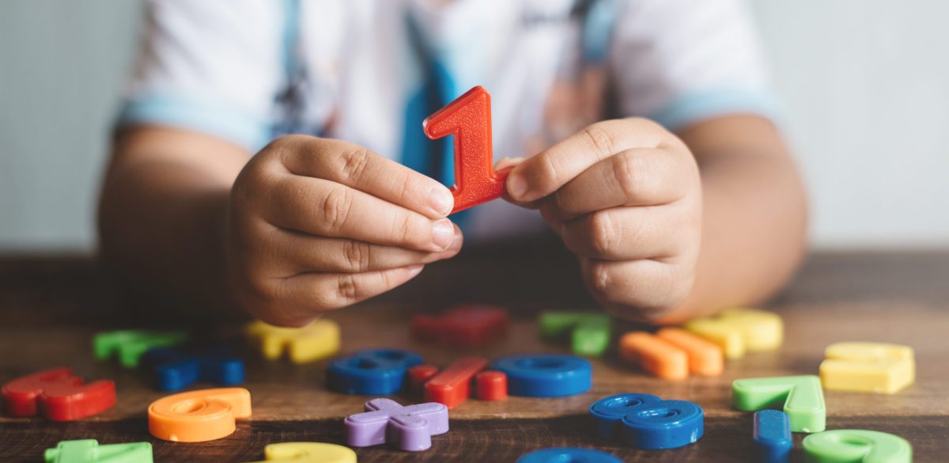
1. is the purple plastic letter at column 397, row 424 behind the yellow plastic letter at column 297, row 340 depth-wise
No
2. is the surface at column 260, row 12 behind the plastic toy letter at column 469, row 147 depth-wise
Yes
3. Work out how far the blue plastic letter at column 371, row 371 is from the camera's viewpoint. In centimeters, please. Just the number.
36.3
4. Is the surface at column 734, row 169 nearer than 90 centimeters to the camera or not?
Yes
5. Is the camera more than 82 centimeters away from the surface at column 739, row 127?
No
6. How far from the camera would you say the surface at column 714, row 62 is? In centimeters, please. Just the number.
52.7
